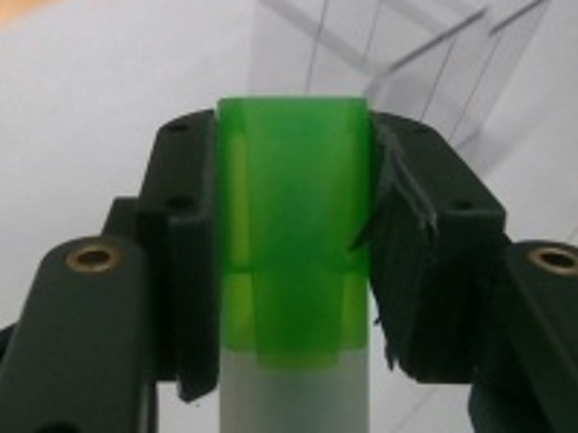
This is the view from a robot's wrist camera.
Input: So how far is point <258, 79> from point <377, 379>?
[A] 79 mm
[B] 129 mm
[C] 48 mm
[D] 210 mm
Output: B
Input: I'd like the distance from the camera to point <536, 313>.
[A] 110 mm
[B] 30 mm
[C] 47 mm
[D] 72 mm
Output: D
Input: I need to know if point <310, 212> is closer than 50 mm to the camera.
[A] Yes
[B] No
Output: B
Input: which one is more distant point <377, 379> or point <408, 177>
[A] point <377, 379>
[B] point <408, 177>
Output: A
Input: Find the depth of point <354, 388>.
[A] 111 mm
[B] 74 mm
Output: A
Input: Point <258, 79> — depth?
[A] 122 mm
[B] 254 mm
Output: B
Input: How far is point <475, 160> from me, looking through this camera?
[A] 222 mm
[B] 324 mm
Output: B
